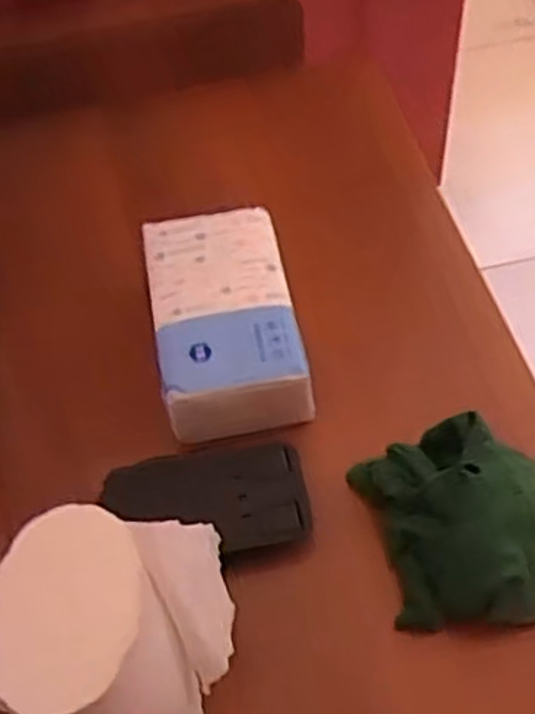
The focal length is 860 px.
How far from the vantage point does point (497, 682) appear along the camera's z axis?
514 mm

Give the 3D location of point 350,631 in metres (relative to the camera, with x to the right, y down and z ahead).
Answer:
(0.051, 0.167, 0.517)

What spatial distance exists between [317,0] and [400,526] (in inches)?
43.01

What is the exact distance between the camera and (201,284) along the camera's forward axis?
1.823 feet

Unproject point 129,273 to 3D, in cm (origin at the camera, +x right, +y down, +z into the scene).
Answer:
(-13.9, -8.4, 88.5)

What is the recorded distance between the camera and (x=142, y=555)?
0.377m

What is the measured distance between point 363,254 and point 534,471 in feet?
1.320

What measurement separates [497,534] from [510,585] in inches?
1.10

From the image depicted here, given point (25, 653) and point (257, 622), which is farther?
point (257, 622)

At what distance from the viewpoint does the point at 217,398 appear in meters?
0.520

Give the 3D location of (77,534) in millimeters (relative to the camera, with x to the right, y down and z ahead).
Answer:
(-81, 76, 370)

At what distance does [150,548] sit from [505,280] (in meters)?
1.236

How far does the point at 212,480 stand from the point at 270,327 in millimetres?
100

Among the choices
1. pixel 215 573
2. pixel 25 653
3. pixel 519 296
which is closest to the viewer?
pixel 25 653

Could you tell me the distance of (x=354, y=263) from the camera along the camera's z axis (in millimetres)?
853

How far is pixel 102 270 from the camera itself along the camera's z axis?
2.870ft

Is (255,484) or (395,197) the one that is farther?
(395,197)

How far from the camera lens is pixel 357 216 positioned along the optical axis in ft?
2.710

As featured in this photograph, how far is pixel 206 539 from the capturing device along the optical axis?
18.30 inches

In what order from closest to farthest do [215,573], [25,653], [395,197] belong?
[25,653] < [215,573] < [395,197]

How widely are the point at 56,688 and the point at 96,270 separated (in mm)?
587

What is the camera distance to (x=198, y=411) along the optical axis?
527 mm

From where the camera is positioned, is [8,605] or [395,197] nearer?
[8,605]
